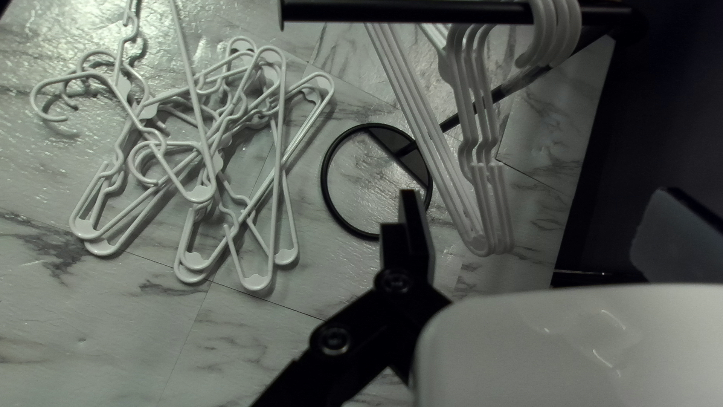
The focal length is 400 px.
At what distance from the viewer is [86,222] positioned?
434 millimetres

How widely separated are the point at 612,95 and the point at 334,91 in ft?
1.963

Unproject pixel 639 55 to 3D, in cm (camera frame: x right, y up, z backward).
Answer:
(52.6, 29.0, -76.1)

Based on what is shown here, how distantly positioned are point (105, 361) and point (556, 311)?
49.5cm

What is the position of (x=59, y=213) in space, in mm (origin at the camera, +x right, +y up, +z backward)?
(-324, -6, -427)

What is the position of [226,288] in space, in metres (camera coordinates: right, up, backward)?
(-0.163, -0.096, -0.475)

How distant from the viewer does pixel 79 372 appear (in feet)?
1.381

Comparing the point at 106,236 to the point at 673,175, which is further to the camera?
the point at 673,175

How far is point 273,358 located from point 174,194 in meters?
0.228

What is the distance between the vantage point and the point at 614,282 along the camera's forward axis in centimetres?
65.6

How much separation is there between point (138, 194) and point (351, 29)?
0.352m

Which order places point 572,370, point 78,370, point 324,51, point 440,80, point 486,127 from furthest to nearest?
point 440,80 > point 324,51 > point 78,370 > point 486,127 > point 572,370

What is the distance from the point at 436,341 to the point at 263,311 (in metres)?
0.448

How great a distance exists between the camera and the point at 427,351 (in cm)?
7.3

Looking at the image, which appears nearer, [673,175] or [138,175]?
[138,175]

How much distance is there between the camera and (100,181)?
0.442 metres

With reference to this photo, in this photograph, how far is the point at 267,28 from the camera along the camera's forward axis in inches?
20.50

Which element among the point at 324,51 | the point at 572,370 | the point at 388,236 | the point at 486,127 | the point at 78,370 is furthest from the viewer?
the point at 324,51

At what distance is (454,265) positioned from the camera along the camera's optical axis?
578mm

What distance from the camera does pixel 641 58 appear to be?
0.756 meters

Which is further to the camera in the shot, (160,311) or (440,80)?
(440,80)

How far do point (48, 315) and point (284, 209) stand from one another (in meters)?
0.270

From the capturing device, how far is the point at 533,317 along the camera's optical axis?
0.237ft
